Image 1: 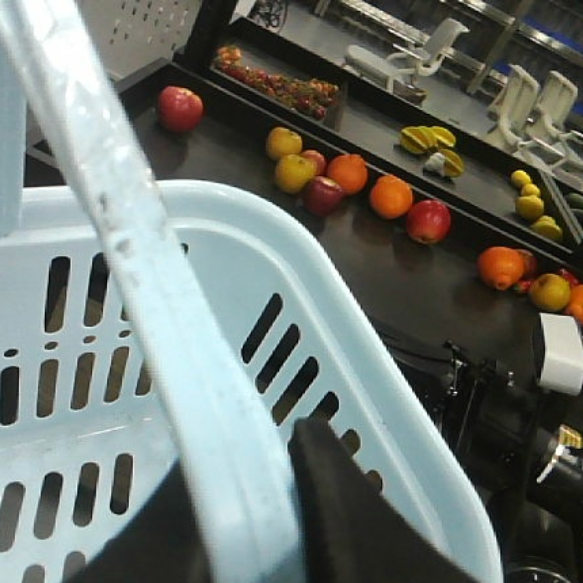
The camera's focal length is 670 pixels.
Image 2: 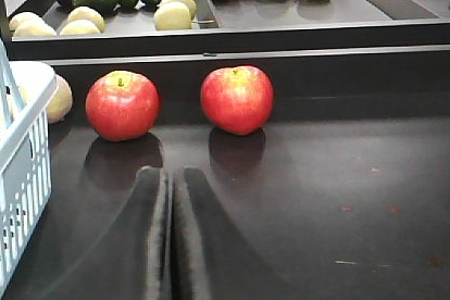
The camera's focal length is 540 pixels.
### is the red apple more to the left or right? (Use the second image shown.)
Left

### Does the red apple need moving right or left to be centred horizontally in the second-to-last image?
Left

